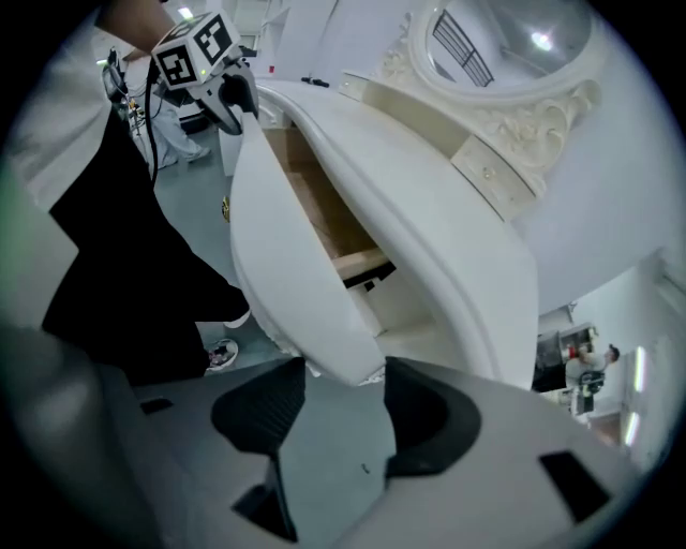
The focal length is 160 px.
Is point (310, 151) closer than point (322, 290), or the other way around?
point (322, 290)

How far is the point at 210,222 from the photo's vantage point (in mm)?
845

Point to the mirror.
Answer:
[504,42]

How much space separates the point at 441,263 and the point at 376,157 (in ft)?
0.354

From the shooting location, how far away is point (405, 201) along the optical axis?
9.9 cm

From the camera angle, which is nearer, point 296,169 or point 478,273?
point 478,273

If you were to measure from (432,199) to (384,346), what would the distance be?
0.171 meters

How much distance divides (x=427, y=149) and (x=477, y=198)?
0.135 meters

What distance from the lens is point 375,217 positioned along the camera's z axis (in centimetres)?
9.6

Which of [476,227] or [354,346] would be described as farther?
[476,227]

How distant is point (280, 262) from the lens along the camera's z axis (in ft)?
0.280

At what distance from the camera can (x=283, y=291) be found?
0.274ft

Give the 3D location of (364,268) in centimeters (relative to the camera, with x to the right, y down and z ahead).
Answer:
(2.0, -0.8, 15.5)

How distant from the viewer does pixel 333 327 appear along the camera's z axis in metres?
0.084

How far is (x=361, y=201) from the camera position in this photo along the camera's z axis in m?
0.099

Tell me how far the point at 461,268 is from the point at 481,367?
0.061m

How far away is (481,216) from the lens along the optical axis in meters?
0.163

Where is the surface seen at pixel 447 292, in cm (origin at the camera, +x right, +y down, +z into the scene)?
(5.7, 0.9, 8.1)
